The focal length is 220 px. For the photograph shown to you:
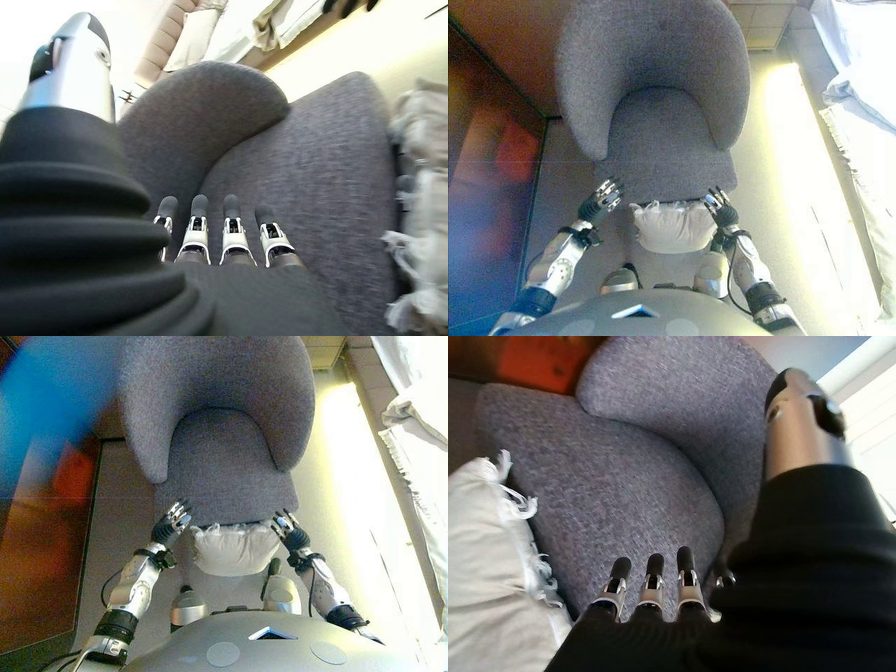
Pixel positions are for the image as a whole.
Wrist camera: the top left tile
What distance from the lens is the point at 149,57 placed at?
6.652 feet

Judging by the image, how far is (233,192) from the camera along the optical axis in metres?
0.59

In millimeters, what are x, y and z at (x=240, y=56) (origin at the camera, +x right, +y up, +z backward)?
(241, 691, -1574)

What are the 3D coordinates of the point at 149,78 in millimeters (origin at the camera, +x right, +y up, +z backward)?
(-530, 696, -2025)

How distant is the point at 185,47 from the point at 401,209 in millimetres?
1942

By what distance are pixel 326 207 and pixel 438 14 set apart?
0.95 metres

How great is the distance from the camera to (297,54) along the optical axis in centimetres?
122.7

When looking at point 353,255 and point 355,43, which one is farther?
point 355,43

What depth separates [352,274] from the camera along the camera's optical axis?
0.30 metres

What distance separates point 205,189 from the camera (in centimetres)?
76.1

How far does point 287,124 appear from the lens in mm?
557

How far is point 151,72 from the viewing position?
80.10 inches

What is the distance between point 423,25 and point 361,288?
1.01 m

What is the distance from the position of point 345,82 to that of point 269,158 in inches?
9.06

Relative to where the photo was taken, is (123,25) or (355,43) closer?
(355,43)

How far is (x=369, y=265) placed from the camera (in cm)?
29.8

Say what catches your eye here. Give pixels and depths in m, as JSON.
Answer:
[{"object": "cushion", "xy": [420, 210], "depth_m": 0.314}]

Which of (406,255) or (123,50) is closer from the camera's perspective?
(406,255)
